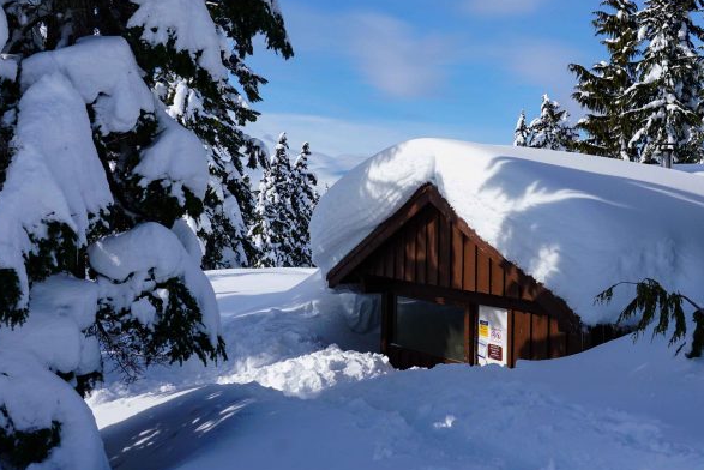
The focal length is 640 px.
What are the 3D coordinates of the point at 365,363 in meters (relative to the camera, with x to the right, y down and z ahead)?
(0.28, 2.21, 11.34)

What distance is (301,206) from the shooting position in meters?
41.9

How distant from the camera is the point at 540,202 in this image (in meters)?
9.33

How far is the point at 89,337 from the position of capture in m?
5.98

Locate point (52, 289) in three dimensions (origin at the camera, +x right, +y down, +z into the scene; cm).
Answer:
(-253, 44, 586)

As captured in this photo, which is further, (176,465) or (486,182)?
(486,182)

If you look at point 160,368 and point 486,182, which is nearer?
point 486,182

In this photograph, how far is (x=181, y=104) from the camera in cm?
1823

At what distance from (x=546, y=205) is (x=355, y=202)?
15.5 feet

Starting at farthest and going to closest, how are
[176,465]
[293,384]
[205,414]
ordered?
[293,384]
[205,414]
[176,465]

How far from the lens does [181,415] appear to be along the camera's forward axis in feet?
26.1

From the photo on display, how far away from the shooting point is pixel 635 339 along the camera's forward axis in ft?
23.7

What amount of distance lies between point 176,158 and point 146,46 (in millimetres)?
1152

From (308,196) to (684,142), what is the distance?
25632 millimetres

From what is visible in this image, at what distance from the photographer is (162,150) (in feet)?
20.8

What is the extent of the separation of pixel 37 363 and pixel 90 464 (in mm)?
893

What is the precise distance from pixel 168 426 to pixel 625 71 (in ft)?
71.5

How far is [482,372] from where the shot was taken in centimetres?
744

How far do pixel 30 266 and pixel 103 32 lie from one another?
9.80ft

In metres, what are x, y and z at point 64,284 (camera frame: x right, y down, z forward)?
(-2.45, 0.41, 5.89)

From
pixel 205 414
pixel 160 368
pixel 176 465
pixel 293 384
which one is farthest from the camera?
pixel 160 368

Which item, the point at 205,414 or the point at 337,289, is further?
the point at 337,289

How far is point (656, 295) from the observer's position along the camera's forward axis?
21.6 feet
